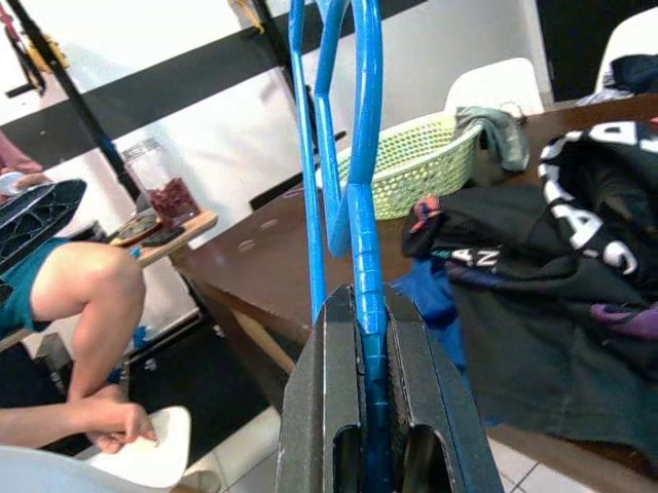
Where along the depth axis is the spot at pixel (463, 150), counting from the camera? Answer: 23.5 in
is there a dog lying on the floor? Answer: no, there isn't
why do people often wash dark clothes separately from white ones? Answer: so the dye from the dark clothes doesn't stain the white ones.
Estimate the true distance between the spot at (365, 258) and the spot at pixel (84, 374). Answer: 39.2 in
Of the spot at (365, 258) and the spot at pixel (84, 374), which is a longer way from the camera? Answer: The spot at pixel (84, 374)
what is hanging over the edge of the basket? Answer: a grey-green cloth
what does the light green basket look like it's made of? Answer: plastic
